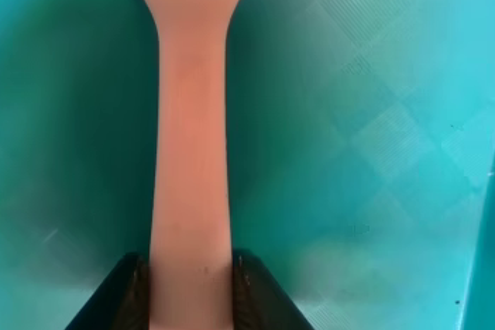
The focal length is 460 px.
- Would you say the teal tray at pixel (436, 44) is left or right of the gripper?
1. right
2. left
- 1
